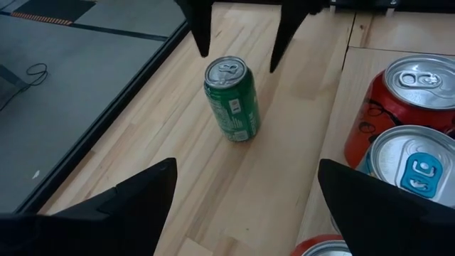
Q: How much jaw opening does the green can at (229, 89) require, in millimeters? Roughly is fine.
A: Around 61mm.
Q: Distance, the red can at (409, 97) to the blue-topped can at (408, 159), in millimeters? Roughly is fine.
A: Around 59mm.
